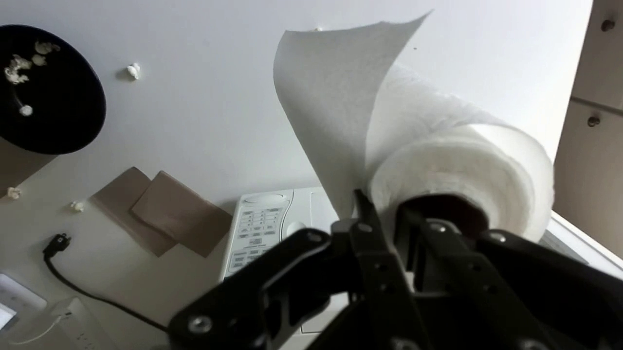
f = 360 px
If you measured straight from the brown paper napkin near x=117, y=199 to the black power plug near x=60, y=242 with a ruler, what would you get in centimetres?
~13.8 centimetres.

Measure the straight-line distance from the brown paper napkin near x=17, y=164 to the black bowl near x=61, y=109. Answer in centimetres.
~13.6 centimetres.

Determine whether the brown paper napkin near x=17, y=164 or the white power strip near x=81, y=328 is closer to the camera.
The brown paper napkin.

